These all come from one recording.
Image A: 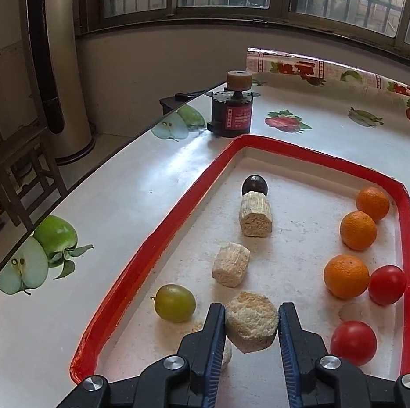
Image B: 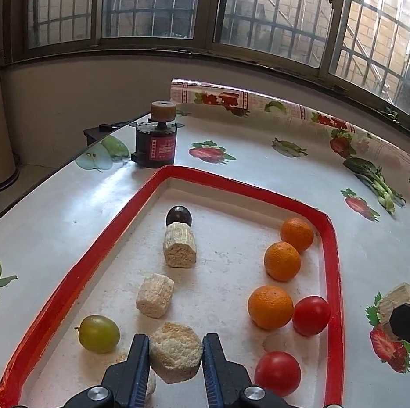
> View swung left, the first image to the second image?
no
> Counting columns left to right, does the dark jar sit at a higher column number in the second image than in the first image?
no
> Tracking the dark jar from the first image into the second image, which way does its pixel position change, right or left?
left
